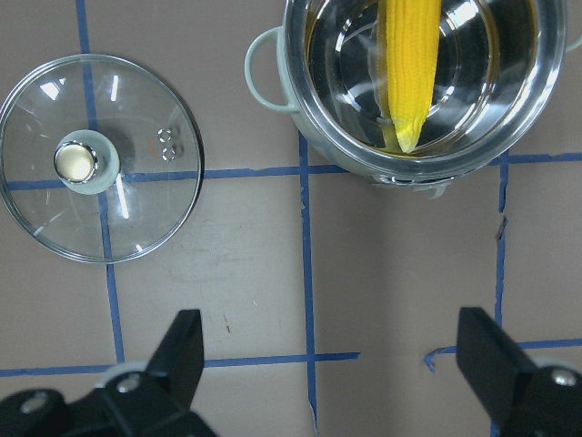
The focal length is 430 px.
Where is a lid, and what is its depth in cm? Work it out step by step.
Location: (102, 158)
Opposite edges: (101, 55), (101, 261)
Size in pixels = 261 - 55 = 206 px
True size ≈ 24.0 cm
Distance = focal length · true size / size in pixels = 430 · 24.0 / 206 = 50.1 cm
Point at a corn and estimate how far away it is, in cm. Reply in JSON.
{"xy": [406, 22], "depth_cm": 39.2}
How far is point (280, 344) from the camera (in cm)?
53.9
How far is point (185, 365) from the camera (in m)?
0.124
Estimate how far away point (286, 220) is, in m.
0.514
